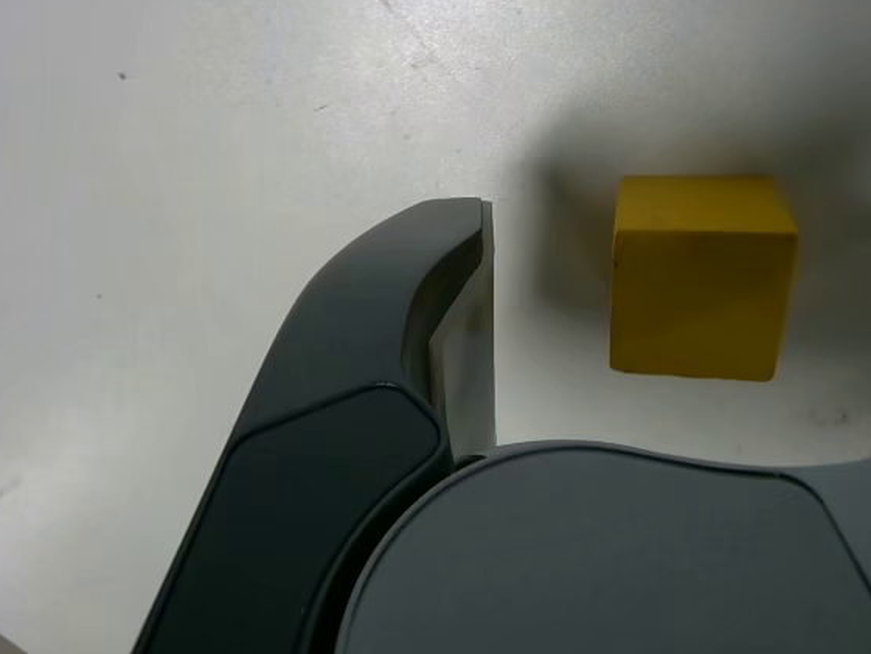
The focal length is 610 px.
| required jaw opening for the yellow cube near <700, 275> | 41 millimetres |
